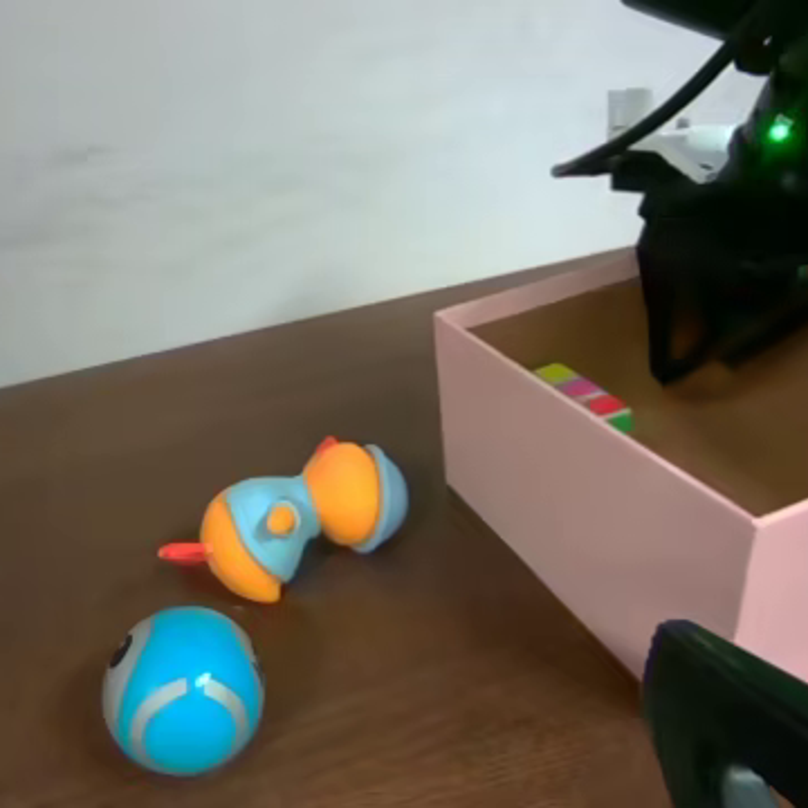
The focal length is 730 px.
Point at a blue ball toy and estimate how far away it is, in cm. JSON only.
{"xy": [180, 681], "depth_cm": 24.9}
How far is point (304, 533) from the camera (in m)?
0.337
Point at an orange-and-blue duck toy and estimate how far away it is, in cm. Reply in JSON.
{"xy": [340, 503], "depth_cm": 34.6}
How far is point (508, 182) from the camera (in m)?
0.617
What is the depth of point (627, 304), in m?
0.382
